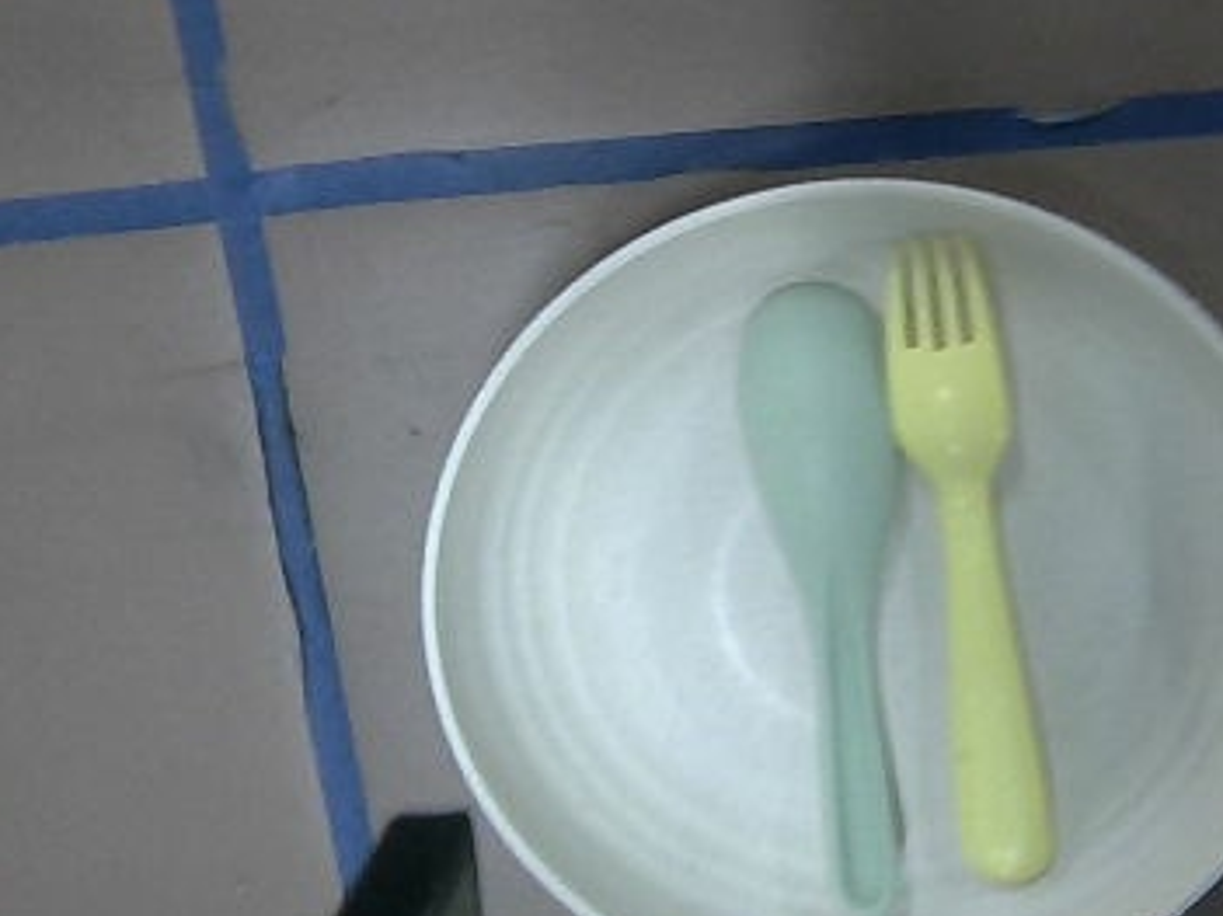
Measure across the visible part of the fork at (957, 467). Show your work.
Real span ≈ 15.2 cm
Edges: (929, 239), (1009, 882)
Span in pixels = sqrt((1009 - 929)^2 + (882 - 239)^2) = 648 px
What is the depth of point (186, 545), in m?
0.38
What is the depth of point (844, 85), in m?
0.35
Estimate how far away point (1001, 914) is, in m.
0.39
